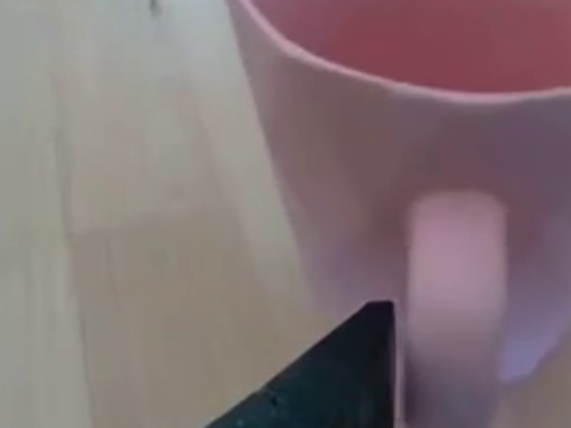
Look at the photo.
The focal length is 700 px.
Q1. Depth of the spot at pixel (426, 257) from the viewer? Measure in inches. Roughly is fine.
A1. 4

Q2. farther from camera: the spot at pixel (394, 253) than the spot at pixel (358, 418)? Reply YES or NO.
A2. YES.

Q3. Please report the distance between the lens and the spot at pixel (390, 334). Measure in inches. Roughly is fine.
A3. 4

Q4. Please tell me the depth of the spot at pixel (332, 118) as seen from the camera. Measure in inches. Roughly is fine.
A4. 4

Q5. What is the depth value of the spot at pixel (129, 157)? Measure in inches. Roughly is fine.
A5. 10

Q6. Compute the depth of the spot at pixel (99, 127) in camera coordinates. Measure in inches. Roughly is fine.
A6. 10

